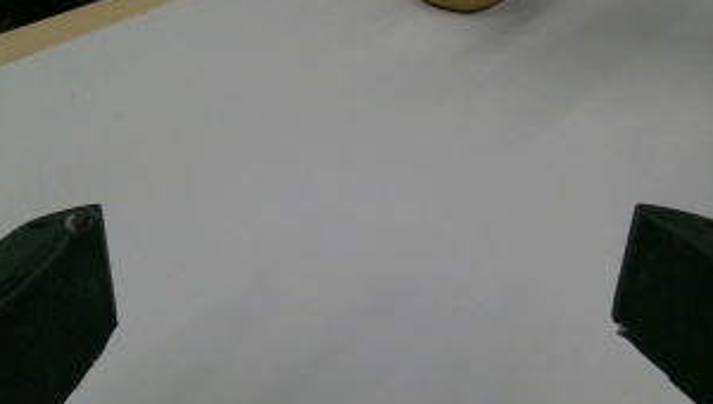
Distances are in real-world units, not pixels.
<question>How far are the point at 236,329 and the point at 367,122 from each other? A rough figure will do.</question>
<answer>~14 cm</answer>
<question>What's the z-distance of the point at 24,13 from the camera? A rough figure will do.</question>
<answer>Somewhere near 103 cm.</answer>
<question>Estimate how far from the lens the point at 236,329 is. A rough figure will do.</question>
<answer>Looks like 18 cm.</answer>
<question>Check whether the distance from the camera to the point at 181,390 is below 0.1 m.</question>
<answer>no</answer>
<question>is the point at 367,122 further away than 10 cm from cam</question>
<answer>yes</answer>
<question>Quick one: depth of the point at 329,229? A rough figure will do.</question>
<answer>22 cm or so.</answer>
